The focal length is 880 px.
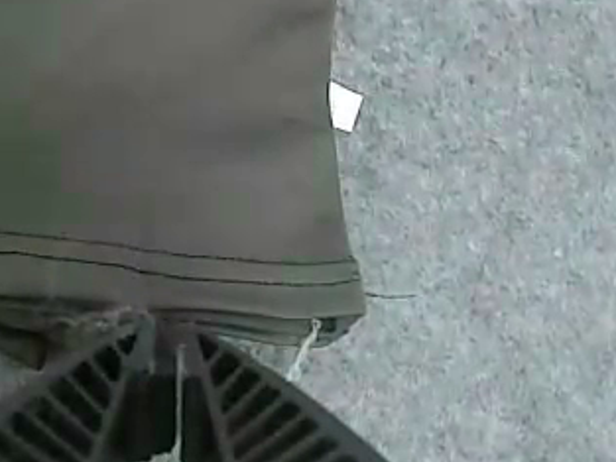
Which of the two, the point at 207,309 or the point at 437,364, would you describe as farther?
the point at 437,364

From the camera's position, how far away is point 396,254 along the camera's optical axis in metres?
0.330

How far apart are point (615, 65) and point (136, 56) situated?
27.6 cm

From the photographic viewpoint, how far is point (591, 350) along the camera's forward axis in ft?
1.215

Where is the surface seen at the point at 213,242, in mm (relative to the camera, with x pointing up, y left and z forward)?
(-3, 27, 252)

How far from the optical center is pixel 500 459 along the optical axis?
0.324 meters

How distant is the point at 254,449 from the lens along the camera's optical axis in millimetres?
102

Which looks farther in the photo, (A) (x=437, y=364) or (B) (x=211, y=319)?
(A) (x=437, y=364)

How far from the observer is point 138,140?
254 mm

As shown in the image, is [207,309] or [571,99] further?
[571,99]

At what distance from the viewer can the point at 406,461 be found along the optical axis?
0.301m

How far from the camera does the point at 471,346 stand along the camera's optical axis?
335 mm

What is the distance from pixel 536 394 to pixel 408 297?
0.064m

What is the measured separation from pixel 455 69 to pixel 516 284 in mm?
95

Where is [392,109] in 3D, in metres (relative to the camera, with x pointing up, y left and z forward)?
(0.049, -0.034, 0.355)

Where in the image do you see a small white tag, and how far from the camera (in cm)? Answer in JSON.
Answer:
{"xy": [347, 107], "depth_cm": 30.1}

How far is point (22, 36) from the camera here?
9.66 inches
